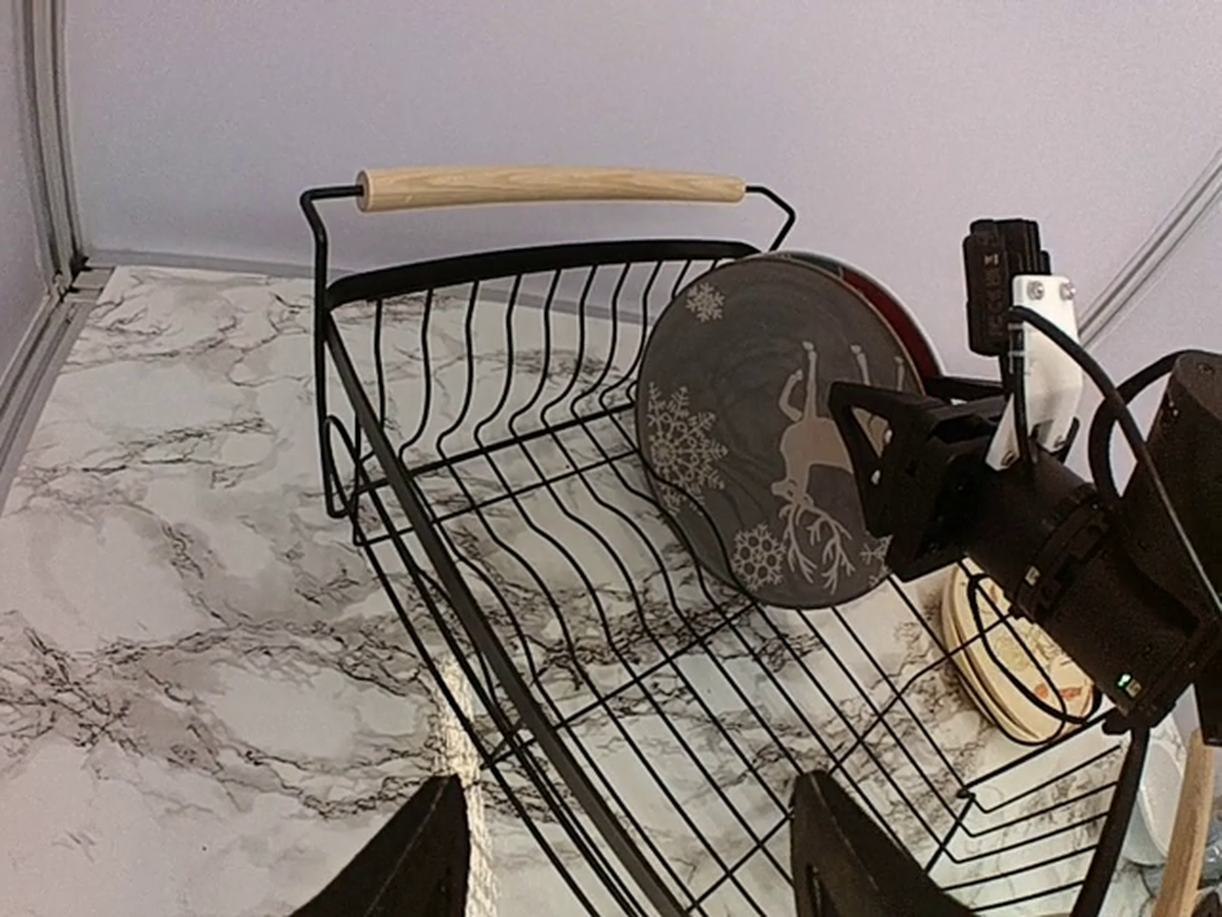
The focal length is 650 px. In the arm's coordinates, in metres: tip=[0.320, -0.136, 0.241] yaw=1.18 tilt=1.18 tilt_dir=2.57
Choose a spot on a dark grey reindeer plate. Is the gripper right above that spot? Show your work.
Dark grey reindeer plate: pixel (745, 453)
Going straight down, the gripper lands at: (444, 887)
Gap right in the image ≈ 0.143 m
Gap up in the image ≈ 0.252 m
Image right, in the arm's axes = (cos(yaw), sin(yaw)) = (cos(1.18), sin(1.18)) = (0.381, 0.925)
Image up, in the arm's axes = (-sin(yaw), cos(yaw)) = (-0.925, 0.381)
Move = gap right × image right + gap up × image up = 0.143 × (0.381, 0.925) + 0.252 × (-0.925, 0.381) = (-0.179, 0.228) m
Goal = tip + move = (0.320, -0.136) + (-0.179, 0.228) = (0.141, 0.092) m
Distance to move = √((-0.179)² + 0.228²) = 0.290 m
Lined up (within 0.02 m)? 0.290 ≥ 0.02, so no
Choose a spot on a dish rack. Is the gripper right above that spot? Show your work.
Dish rack: pixel (642, 711)
Going straight down, the gripper lands at: (444, 887)
Gap right in the image ≈ 0.103 m
Gap up in the image ≈ 0.110 m
Image right, in the arm's axes = (cos(yaw), sin(yaw)) = (cos(1.18), sin(1.18)) = (0.381, 0.925)
Image up, in the arm's axes = (-sin(yaw), cos(yaw)) = (-0.925, 0.381)
Move = gap right × image right + gap up × image up = 0.103 × (0.381, 0.925) + 0.110 × (-0.925, 0.381) = (-0.063, 0.137) m
Goal = tip + move = (0.320, -0.136) + (-0.063, 0.137) = (0.257, 0.001) m
Distance to move = √((-0.063)² + 0.137²) = 0.151 m
Lined up (within 0.02 m)? 0.151 ≥ 0.02, so no
